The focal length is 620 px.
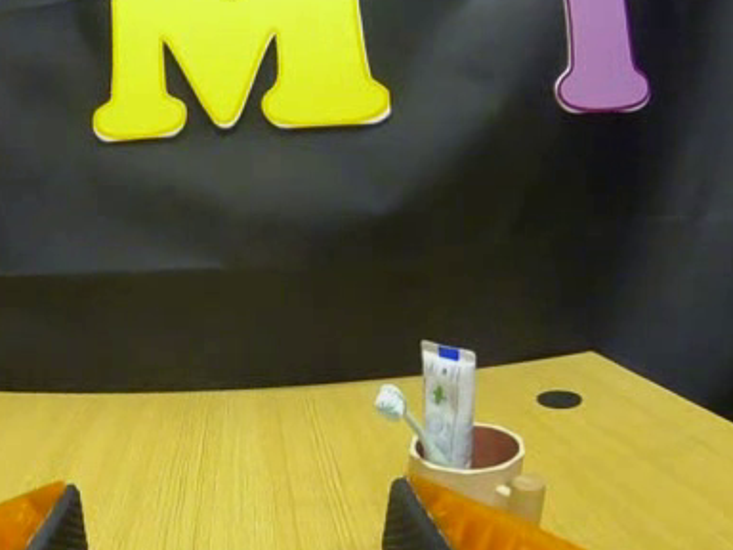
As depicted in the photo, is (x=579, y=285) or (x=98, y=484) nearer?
(x=98, y=484)

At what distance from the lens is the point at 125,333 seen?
1.878ft

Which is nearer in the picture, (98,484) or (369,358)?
(98,484)

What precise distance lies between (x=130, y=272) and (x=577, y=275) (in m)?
0.48

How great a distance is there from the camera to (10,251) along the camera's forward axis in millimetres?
523

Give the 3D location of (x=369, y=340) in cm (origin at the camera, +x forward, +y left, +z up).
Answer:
(63.4, -0.4, -7.8)

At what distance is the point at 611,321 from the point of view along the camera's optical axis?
690mm

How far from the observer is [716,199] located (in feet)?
2.14

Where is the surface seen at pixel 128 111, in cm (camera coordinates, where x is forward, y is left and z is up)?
(51.6, 21.7, 17.3)

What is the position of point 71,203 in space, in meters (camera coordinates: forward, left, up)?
(0.527, 0.278, 0.077)

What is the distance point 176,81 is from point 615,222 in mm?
508

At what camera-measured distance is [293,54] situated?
0.54m

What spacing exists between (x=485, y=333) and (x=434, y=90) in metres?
0.30

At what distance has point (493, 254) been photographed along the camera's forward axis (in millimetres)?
641

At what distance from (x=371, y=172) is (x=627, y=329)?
1.230ft

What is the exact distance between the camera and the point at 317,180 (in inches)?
22.67

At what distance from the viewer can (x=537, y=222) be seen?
0.64 meters

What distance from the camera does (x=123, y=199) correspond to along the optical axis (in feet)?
1.76

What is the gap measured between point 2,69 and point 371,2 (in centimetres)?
37.1
